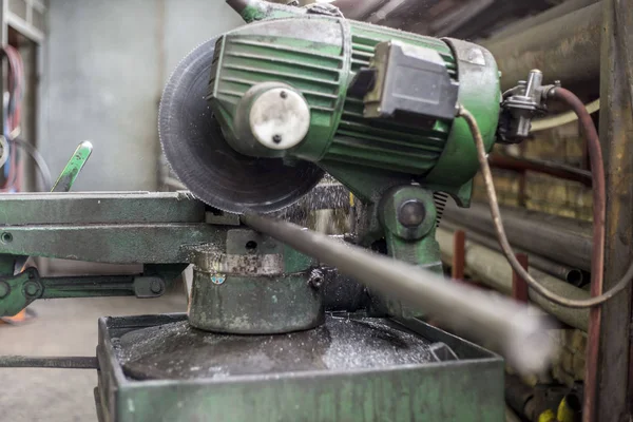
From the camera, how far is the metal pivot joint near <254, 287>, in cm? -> 142.6 centimetres
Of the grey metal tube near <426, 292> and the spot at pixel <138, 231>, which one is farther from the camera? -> The spot at pixel <138, 231>
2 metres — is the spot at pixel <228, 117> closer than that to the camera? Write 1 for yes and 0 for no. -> 1
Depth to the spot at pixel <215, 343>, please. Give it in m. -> 1.409 metres
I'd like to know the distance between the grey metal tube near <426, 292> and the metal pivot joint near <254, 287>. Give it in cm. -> 39.2 centimetres
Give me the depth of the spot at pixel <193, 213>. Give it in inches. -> 63.7 inches
